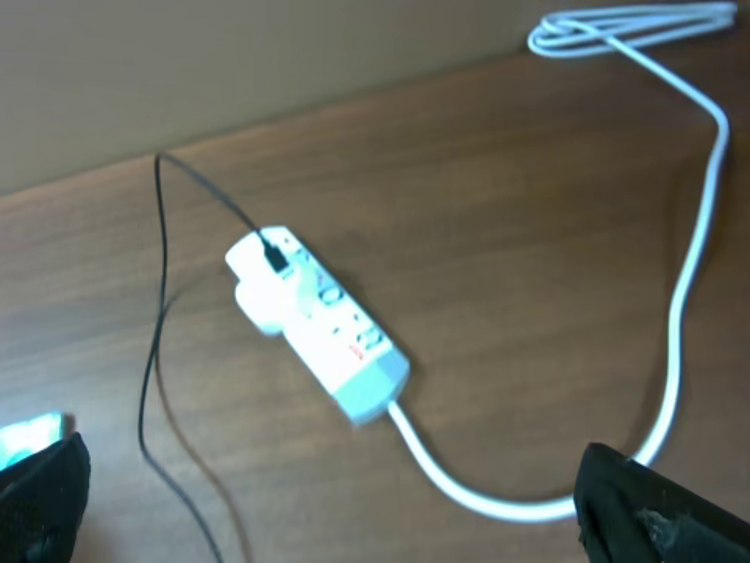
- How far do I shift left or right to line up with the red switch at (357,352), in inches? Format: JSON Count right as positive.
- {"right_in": 0.7}
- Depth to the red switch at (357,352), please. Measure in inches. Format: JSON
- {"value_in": 16.4}
